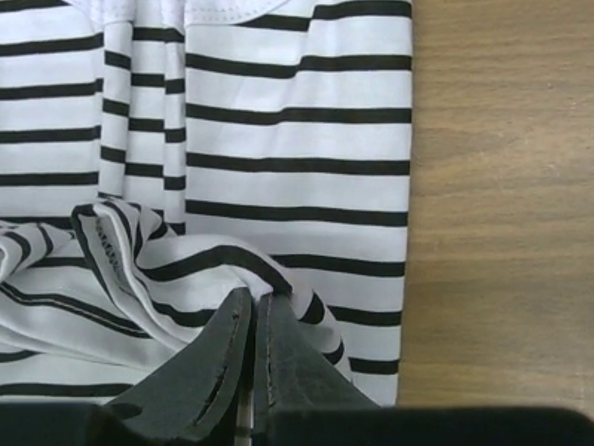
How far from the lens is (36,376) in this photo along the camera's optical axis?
0.680 feet

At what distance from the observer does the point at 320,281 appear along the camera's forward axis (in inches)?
8.70

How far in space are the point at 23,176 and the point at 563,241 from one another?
0.21 metres

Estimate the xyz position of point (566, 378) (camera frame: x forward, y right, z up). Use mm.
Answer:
(216, 99, -57)

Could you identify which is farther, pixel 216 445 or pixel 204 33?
pixel 204 33

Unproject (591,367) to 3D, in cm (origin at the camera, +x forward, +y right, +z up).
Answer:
(21.4, 10.7, -5.2)

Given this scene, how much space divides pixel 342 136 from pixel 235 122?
42mm

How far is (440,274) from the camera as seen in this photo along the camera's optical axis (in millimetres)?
222

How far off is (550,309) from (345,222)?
0.266 ft

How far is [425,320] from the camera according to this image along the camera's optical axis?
8.83 inches

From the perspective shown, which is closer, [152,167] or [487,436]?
[487,436]

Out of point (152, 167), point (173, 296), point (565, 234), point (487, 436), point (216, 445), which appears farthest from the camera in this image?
point (152, 167)

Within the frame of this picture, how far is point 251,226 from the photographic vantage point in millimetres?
228

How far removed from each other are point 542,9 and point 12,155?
0.21m

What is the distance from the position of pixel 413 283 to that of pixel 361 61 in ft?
0.28

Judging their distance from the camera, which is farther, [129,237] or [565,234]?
[565,234]

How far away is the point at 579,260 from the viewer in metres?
0.21

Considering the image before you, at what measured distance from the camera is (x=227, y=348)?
9.9cm

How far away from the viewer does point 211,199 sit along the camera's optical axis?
230 millimetres

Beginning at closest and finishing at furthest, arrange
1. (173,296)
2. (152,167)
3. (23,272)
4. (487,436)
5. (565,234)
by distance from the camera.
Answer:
(487,436)
(173,296)
(23,272)
(565,234)
(152,167)

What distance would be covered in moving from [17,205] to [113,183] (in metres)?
0.05

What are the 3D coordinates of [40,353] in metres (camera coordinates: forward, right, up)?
(0.192, -0.085, -0.043)

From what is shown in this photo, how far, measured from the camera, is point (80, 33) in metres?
0.24
